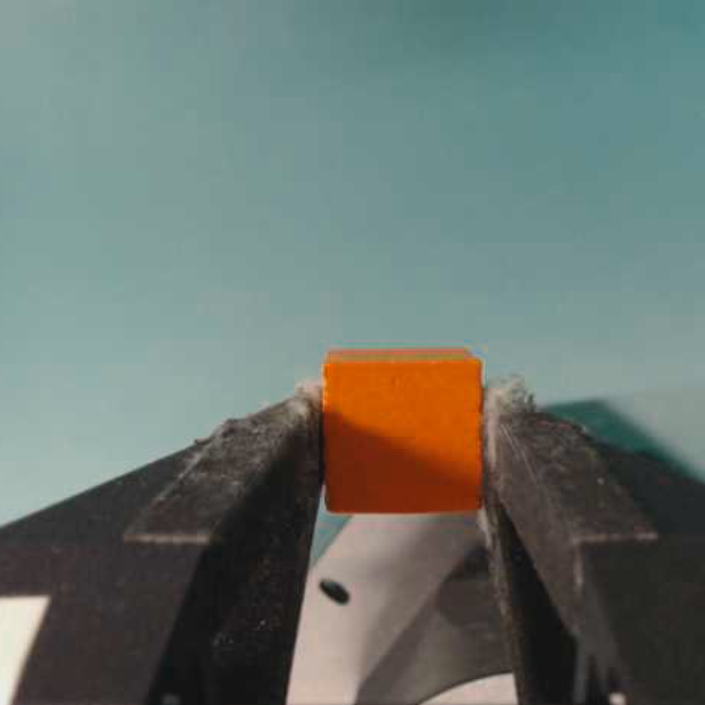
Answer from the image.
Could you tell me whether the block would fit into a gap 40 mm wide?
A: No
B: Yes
B
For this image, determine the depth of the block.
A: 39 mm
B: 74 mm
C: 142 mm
C
